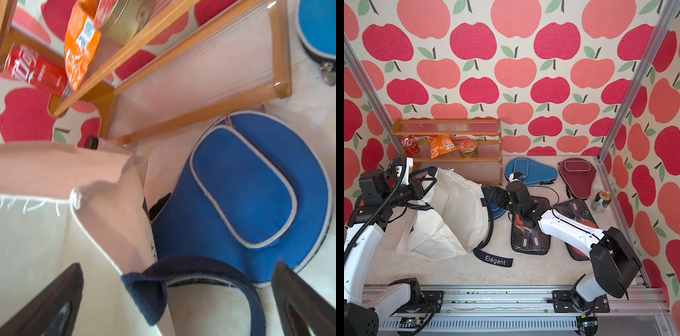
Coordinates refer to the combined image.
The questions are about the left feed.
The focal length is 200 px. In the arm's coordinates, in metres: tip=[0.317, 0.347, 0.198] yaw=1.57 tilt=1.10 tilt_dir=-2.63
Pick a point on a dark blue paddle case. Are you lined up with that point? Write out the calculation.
Dark blue paddle case: pixel (243, 198)
Where the gripper would land if it went straight down: (296, 267)
Gap right in the image: about -0.027 m
Gap up in the image: about 0.066 m
Image right, in the arm's axes = (cos(yaw), sin(yaw)) = (cos(1.57), sin(1.57)) = (0.001, 1.000)
Image up, in the arm's axes = (-sin(yaw), cos(yaw)) = (-1.000, 0.001)
Move = gap right * image right + gap up * image up = -0.027 * (0.001, 1.000) + 0.066 * (-1.000, 0.001) = (-0.066, -0.027) m
New position = tip + move = (0.317, 0.347) + (-0.066, -0.027) = (0.251, 0.320) m
Distance to move = sqrt((-0.066)^2 + (-0.027)^2) = 0.071 m
Lined up (within 0.02 m)? 0.071 >= 0.02, so no
